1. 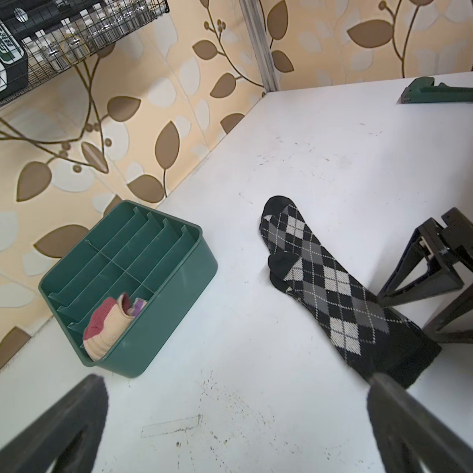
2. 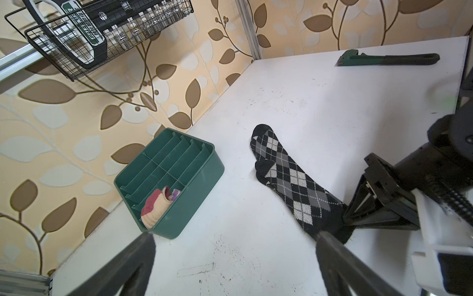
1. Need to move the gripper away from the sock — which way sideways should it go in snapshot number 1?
left
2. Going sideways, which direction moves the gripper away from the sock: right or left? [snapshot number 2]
left
